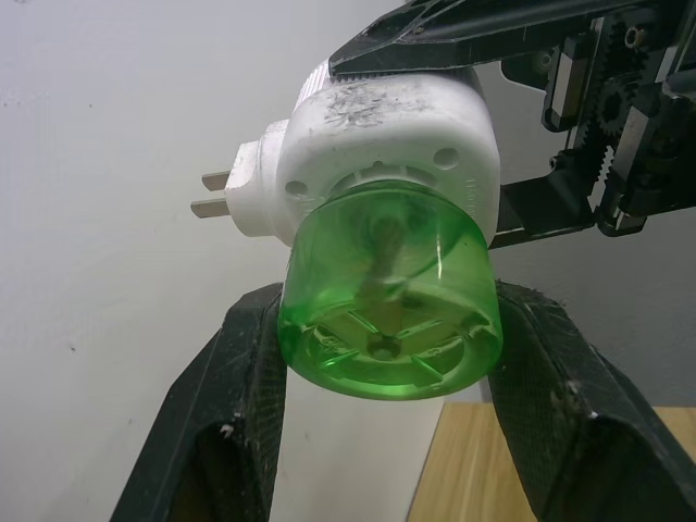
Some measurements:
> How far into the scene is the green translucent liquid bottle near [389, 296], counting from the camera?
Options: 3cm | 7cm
7cm
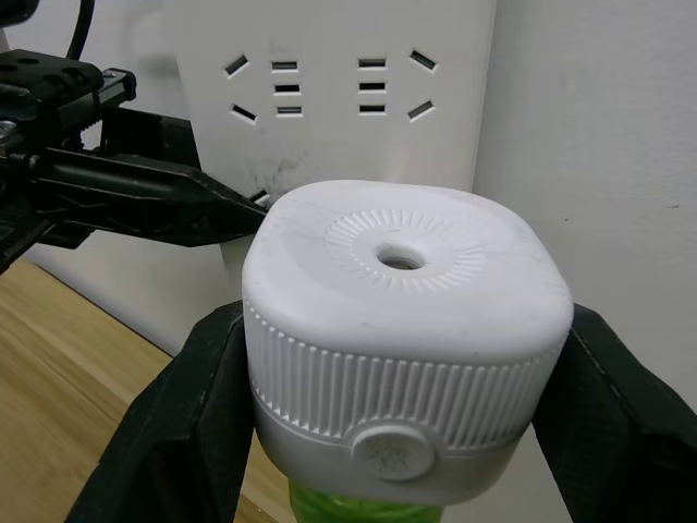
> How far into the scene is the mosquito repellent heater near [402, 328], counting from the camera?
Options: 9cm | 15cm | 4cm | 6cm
6cm
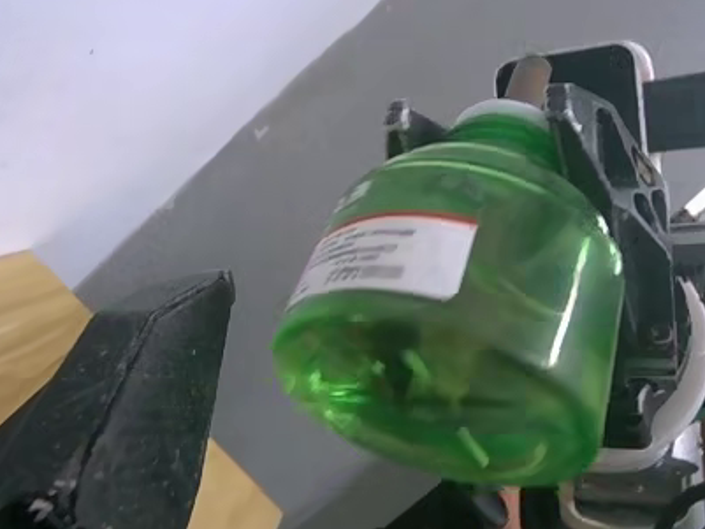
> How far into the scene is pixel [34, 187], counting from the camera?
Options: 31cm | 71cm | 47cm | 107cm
47cm
